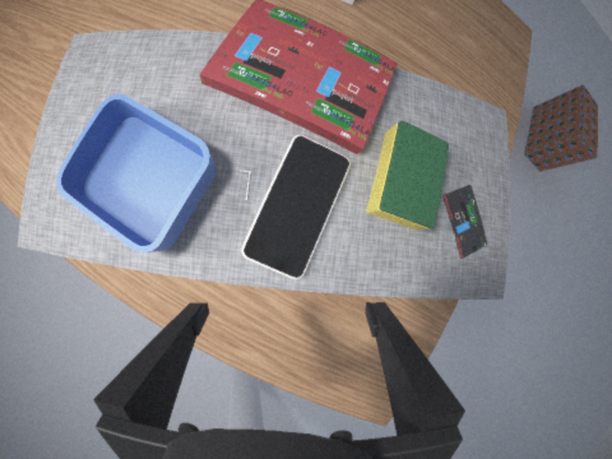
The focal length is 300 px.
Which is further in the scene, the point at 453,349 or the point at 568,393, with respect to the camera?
the point at 568,393

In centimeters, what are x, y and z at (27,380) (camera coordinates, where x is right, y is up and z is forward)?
(-127.6, -69.5, 83.7)

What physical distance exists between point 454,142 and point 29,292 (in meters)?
1.504

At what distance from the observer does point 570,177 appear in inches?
57.39

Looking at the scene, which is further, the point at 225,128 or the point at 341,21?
the point at 341,21

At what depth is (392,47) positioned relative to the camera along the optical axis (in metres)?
0.350

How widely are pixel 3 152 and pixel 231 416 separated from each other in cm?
72.2

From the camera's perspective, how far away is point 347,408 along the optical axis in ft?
1.043

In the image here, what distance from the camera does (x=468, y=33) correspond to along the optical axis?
38.3 cm

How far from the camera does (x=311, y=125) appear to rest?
30.5 centimetres

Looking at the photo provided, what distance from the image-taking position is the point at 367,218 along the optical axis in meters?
0.329

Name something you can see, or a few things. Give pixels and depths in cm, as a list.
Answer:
- phone [296, 208]: 30.7 cm
- sponge [409, 177]: 29.8 cm
- card [466, 221]: 35.5 cm
- box [302, 73]: 29.9 cm
- bin [137, 174]: 28.1 cm
- hex key [247, 184]: 30.4 cm

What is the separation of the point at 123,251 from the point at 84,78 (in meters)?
0.227

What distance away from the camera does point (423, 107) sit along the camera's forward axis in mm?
352

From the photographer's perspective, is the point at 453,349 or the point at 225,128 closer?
the point at 225,128

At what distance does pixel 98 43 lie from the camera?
0.902 feet

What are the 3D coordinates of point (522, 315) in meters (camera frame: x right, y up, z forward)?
(1.181, -0.469, 1.313)

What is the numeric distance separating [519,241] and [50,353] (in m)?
2.300
